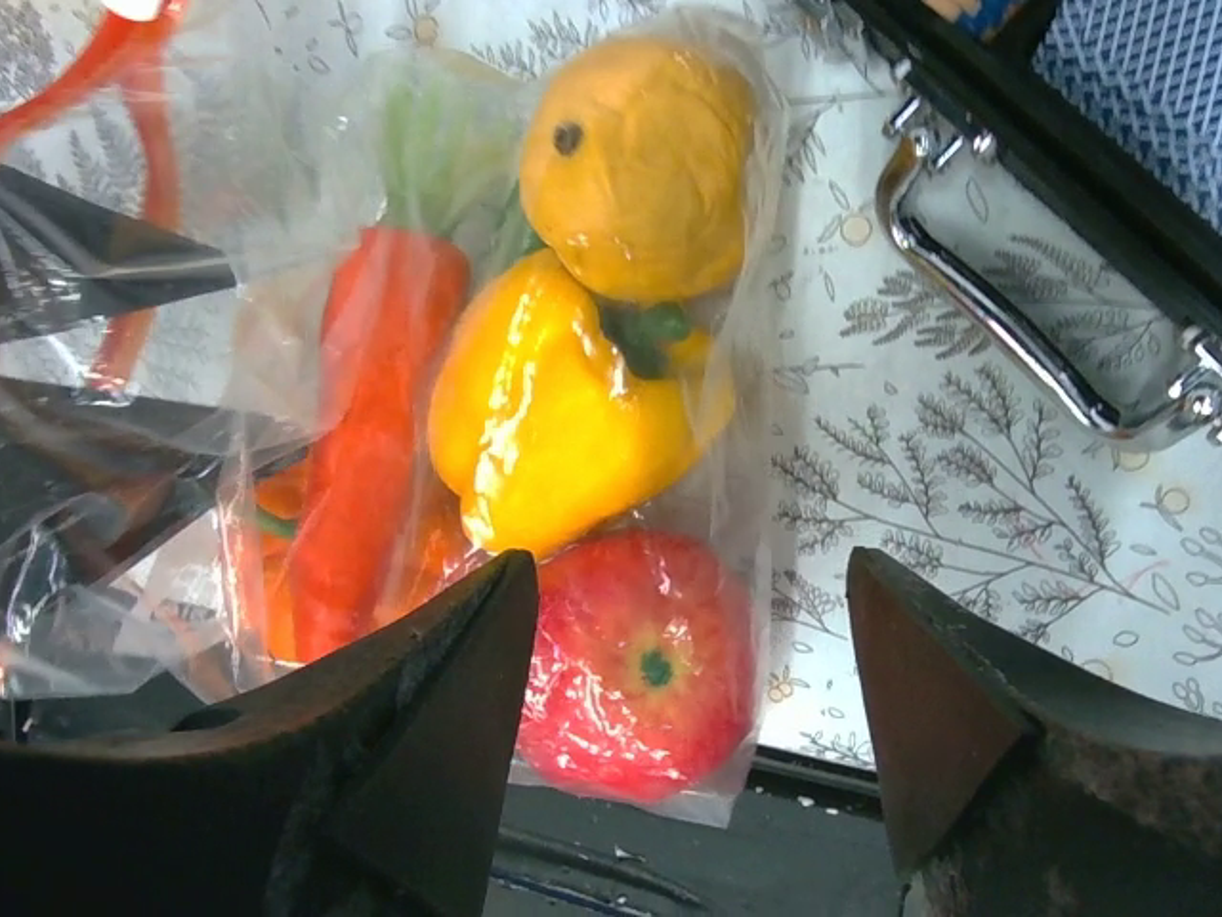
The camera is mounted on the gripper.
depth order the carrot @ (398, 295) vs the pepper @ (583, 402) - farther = carrot
